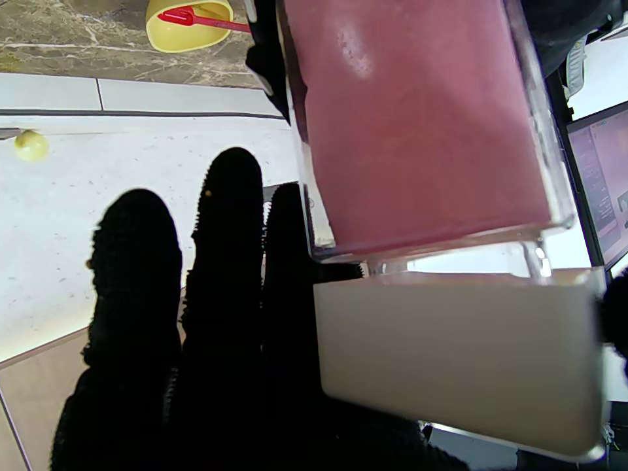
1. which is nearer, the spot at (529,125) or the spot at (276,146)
The spot at (529,125)
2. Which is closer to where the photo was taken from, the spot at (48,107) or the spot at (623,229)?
The spot at (48,107)
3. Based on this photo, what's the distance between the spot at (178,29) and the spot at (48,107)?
27.5 centimeters
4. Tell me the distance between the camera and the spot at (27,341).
46.3 centimeters
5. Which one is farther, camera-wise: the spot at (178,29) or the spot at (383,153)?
The spot at (178,29)
